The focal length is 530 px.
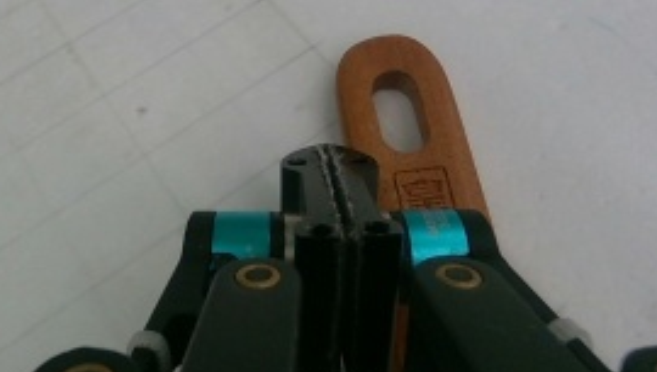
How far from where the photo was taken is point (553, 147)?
0.121 m

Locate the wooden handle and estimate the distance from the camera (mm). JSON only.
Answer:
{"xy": [400, 132], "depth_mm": 121}

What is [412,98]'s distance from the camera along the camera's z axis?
122 millimetres

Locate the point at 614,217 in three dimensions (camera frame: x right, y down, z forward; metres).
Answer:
(0.058, 0.006, 0.116)

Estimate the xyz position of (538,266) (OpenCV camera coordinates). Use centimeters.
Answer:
(4.2, 1.6, 11.2)

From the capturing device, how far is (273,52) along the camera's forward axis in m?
0.128

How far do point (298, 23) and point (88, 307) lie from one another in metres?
0.082

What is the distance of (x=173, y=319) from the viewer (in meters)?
0.069

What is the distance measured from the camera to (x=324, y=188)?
85 mm

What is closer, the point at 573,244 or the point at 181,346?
the point at 181,346

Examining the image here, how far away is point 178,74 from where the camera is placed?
0.410 feet

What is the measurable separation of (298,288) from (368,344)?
0.73 inches

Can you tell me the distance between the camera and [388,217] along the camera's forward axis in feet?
0.268

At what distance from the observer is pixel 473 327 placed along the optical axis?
6.1 centimetres

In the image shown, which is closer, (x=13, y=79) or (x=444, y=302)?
(x=444, y=302)

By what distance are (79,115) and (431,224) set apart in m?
0.088

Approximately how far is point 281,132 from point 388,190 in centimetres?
3.4

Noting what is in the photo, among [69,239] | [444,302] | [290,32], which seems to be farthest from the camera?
[290,32]
